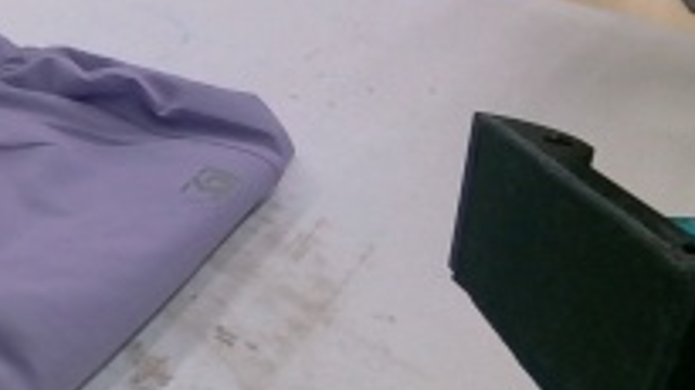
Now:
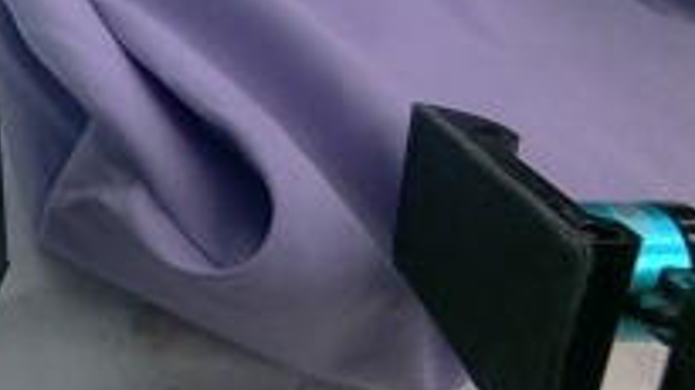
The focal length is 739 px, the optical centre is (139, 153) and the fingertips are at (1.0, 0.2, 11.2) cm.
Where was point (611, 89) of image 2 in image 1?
[134, 205]
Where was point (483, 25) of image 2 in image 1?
[56, 209]
